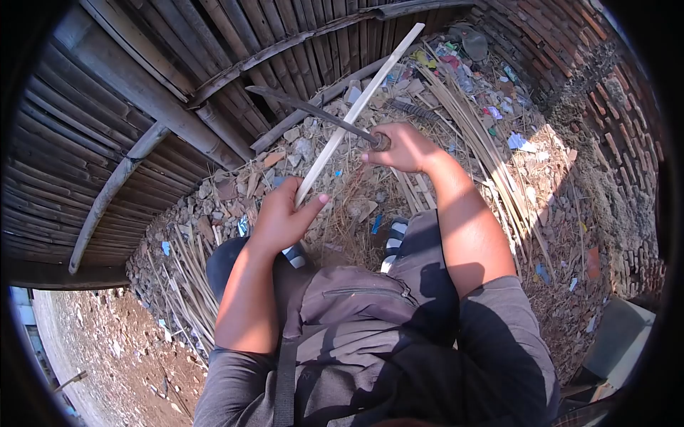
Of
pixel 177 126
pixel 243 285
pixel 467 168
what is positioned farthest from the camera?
pixel 467 168

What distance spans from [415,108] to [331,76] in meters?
0.345

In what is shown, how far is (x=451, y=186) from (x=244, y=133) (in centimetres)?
67.2

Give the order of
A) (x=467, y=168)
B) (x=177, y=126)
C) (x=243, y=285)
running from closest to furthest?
(x=243, y=285) → (x=177, y=126) → (x=467, y=168)

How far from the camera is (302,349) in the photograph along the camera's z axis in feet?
1.092

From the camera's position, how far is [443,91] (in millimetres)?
783

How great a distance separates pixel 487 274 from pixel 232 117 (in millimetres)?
762

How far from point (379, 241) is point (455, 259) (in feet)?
1.562

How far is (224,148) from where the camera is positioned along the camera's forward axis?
63.4cm

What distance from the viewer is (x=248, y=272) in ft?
0.935

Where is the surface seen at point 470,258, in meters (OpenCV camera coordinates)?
(0.192, 0.070, 0.273)

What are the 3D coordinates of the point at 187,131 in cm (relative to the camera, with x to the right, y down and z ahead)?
(-41.5, -21.7, 46.9)

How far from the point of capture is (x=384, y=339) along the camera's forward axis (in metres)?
0.293

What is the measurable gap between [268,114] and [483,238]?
801 mm

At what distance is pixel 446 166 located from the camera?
29.6 cm

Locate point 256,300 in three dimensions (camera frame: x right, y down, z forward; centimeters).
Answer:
(-12.1, 13.3, 28.8)

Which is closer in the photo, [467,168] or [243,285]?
[243,285]

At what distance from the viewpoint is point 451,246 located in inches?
11.80

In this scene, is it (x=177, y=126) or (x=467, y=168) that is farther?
(x=467, y=168)

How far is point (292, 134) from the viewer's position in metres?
0.755

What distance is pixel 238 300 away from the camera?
0.918 ft

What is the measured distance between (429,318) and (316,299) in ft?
0.684
